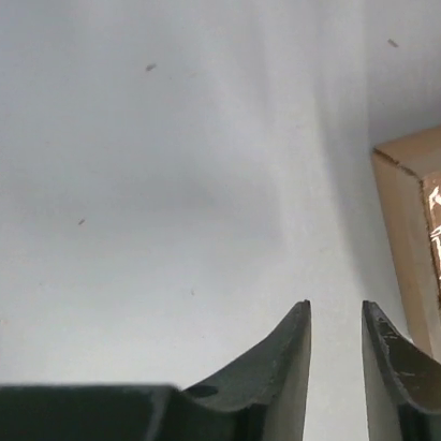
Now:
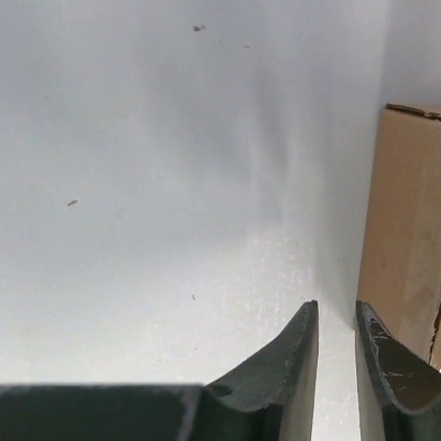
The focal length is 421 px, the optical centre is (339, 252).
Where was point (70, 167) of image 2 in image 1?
[75, 195]
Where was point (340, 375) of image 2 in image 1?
[349, 361]
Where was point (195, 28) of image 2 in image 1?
[148, 67]
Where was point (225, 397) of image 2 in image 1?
on the gripper
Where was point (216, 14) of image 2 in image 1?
[162, 53]
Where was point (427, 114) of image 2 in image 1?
moved
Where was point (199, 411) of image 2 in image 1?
on the gripper
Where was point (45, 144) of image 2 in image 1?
[54, 179]
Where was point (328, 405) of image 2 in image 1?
[343, 389]
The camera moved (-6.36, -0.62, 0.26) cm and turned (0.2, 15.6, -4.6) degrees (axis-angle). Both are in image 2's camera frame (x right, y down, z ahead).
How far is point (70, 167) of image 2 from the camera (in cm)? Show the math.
Same point in image 1: (75, 195)
Lens distortion: small
With the camera's turn undone = (75, 195) rotated by (-0.2, -15.6, 4.6) degrees = (-115, 150)
Disparity in x = -115 - 70 = -185 px
Pixels from centre = -115 - 339 = -454 px
Depth = (focal length * move right - pixels from centre * move ahead) / disparity = (421 * (-6.36) - (-454) * 0.26) / (-185) = (-2677.56 - (-118.04)) / (-185) = -2559.52 / (-185) = 13.8 cm
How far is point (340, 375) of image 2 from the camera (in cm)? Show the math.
Same point in image 1: (349, 361)
Lens distortion: small
With the camera's turn undone = (349, 361) rotated by (-0.2, -15.6, 4.6) degrees = (223, 362)
Disparity in x = 223 - 340 = -117 px
Pixels from centre = 223 - 339 = -116 px
Depth = (focal length * move right - pixels from centre * move ahead) / disparity = (421 * (-6.36) - (-116) * 0.26) / (-117) = (-2677.56 - (-30.16)) / (-117) = -2647.4 / (-117) = 22.6 cm
